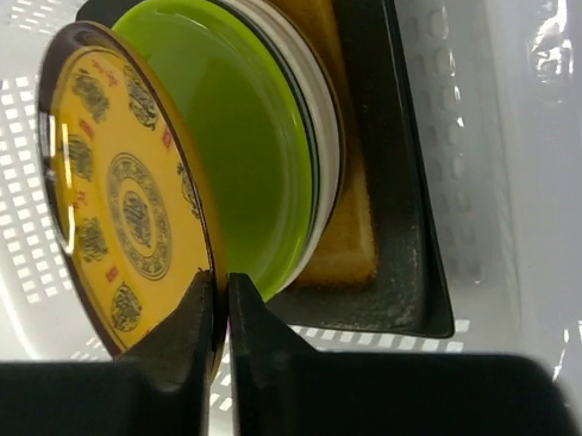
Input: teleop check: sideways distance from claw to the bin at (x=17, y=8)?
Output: left: 0.124 m
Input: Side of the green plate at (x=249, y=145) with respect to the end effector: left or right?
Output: right
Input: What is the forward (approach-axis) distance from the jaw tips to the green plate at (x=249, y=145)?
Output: 0.061 m
